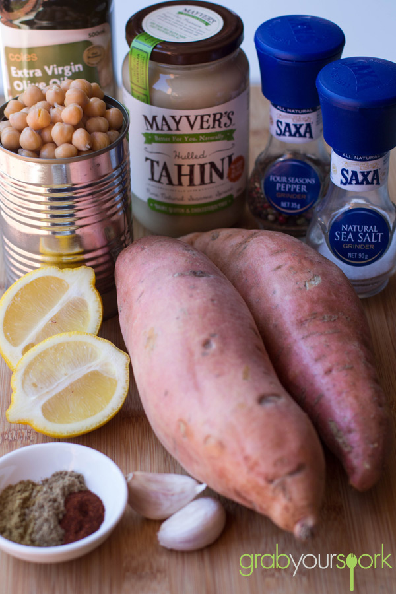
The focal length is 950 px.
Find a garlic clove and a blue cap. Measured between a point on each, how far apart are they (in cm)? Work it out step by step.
Garlic clove: at (160, 493), depth ≈ 46.1 cm
Blue cap: at (296, 57), depth ≈ 54.6 cm
Difference in the image plane ≈ 24.6 cm
Depth difference = 54.6 - 46.1 = 8.5 cm
Straight-line distance = sqrt(difference in the image plane^2 + depth difference^2) = sqrt(24.6^2 + 8.5^2) = 26.0 cm
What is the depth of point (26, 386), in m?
0.495
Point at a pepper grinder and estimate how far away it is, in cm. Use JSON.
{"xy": [293, 121], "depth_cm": 58.1}
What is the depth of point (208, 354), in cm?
46.1
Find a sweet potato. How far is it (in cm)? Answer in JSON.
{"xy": [216, 383], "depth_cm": 44.9}
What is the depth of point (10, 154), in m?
0.510
